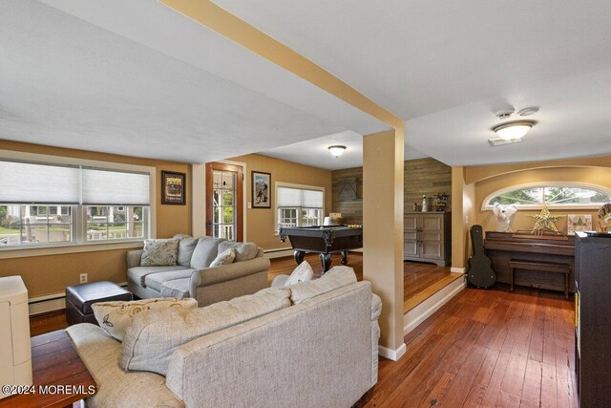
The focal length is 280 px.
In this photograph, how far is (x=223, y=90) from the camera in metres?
2.08

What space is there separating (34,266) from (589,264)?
5.35 meters

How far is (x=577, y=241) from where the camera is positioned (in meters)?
1.89

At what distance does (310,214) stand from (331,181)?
4.04 ft

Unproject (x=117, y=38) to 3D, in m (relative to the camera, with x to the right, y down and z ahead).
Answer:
(-0.96, -0.85, 1.43)

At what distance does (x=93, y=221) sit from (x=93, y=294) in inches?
62.4

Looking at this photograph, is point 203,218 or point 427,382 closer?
point 427,382

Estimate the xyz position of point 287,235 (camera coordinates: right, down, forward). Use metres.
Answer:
(-0.31, 0.55, 4.84)

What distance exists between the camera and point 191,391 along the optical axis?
985 mm

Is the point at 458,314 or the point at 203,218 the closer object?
the point at 458,314

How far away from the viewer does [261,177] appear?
599 cm

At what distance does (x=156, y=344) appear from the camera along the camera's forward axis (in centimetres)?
107

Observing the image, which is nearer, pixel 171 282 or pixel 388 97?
pixel 388 97

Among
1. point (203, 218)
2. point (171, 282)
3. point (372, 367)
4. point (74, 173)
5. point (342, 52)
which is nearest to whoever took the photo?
point (342, 52)

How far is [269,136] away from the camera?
331 centimetres

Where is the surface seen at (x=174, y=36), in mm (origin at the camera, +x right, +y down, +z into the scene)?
(-558, -711, 1182)

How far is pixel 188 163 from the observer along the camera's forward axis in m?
4.85

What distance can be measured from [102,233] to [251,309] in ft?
12.4

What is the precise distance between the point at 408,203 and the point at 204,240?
15.2 feet

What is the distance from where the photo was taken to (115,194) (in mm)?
4094

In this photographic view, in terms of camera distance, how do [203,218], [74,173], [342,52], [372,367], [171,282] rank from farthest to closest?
[203,218] > [74,173] > [171,282] > [372,367] > [342,52]

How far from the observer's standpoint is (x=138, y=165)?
4301 mm

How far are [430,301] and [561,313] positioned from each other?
67.1 inches
